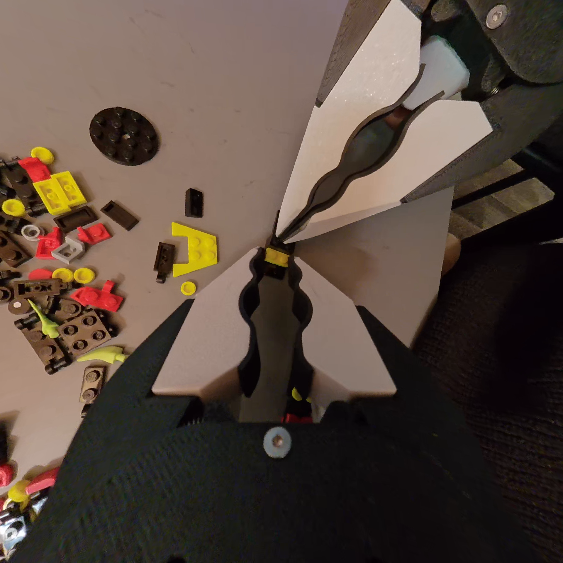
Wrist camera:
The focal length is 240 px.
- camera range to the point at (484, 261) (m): 0.21
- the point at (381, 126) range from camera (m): 0.20
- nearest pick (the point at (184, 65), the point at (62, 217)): point at (62, 217)
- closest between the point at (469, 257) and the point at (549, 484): point at (549, 484)
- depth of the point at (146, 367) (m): 0.07
